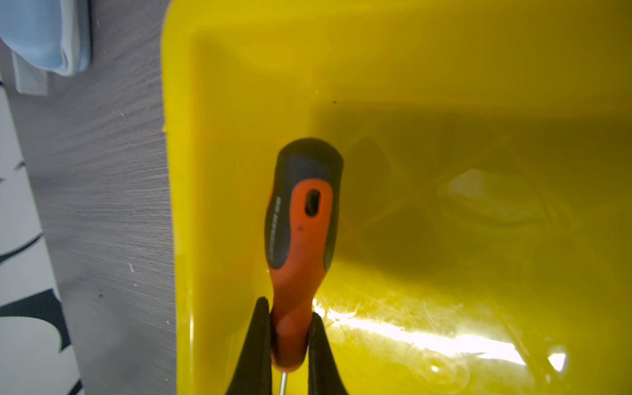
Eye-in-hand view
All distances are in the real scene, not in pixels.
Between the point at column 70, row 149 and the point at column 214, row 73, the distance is 30 centimeters.
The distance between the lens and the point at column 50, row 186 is 31 centimeters.
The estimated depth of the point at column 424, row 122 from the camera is 9 centimeters.
